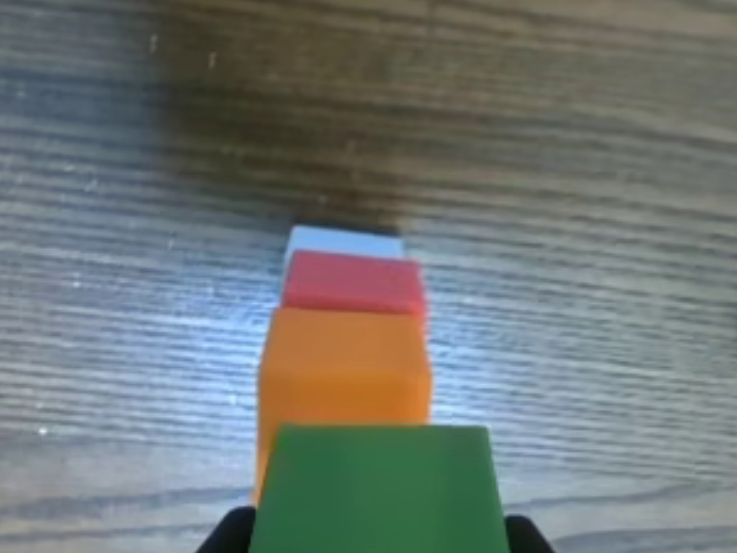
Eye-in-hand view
### Where along the depth axis is the green cube at (379, 546), counting from the camera?
(A) 0.02 m (B) 0.08 m (C) 0.04 m
B

### In the actual world, the orange cube at (342, 384) is how far from the green cube at (379, 546)?
(A) 0.02 m (B) 0.04 m
B

### Report the point-to-point distance between the spot at (210, 480) and the spot at (603, 237).
(A) 0.21 m (B) 0.06 m (C) 0.03 m (D) 0.12 m
D

### Calculate the distance from the spot at (595, 443) to the spot at (563, 256).
(A) 0.03 m (B) 0.05 m (C) 0.02 m (D) 0.08 m
B

### If I'm looking through this camera, how far away is the spot at (603, 237)?
(A) 0.37 m (B) 1.34 m (C) 0.70 m (D) 0.19 m
D

### please estimate depth for the orange cube at (342, 384)
(A) 1.22 m (B) 0.12 m (C) 0.25 m (D) 0.56 m
B

### How much distance separates the camera from the spot at (499, 394)?
(A) 0.13 m (B) 0.08 m (C) 0.20 m (D) 0.33 m
C

